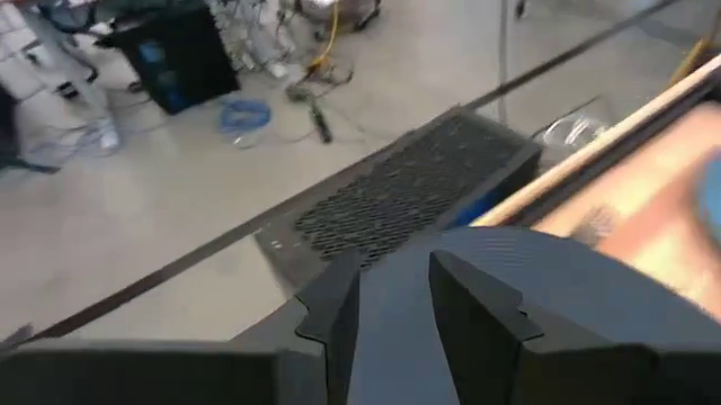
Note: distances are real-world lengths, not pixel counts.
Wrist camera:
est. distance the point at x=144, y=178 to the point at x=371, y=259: 1.6 m
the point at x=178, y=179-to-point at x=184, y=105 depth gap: 0.4 m
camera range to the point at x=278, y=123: 1.9 m
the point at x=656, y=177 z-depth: 0.4 m
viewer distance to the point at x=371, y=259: 0.6 m
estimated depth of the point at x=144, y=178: 1.8 m
